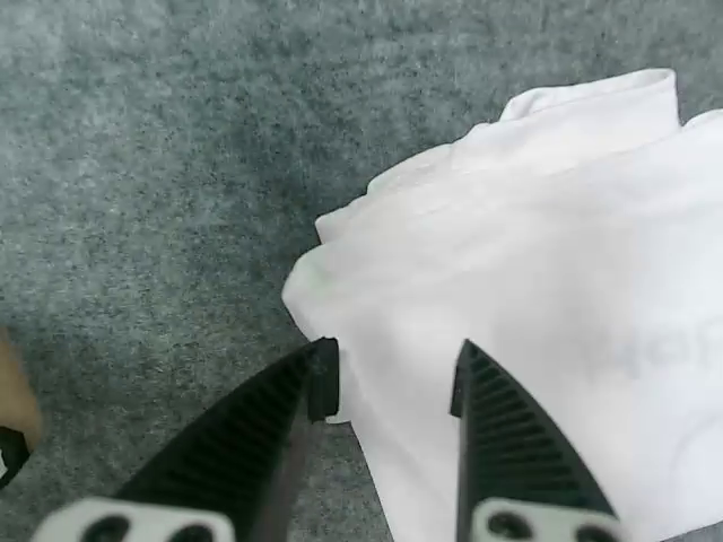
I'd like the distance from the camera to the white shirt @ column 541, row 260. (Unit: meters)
0.156 m.
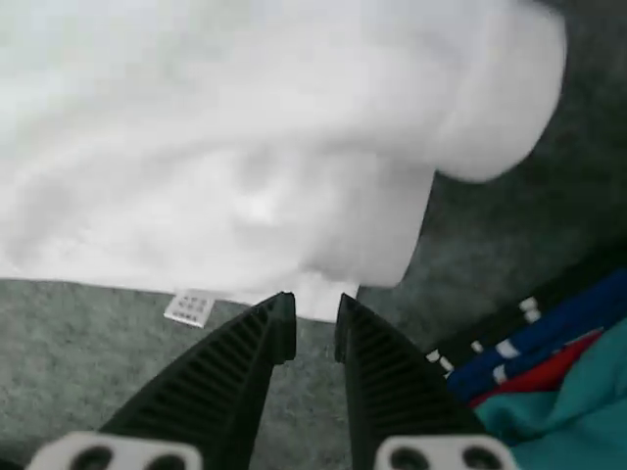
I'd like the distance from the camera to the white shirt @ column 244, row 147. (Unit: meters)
0.134 m.
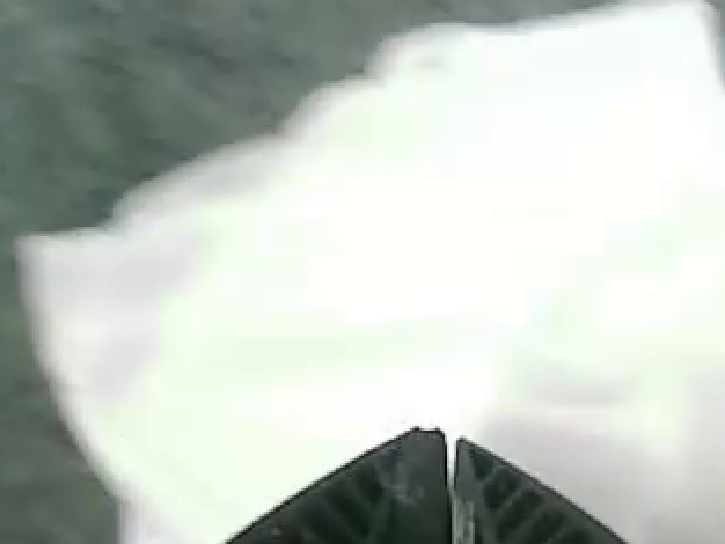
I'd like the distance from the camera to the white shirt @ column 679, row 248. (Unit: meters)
0.179 m.
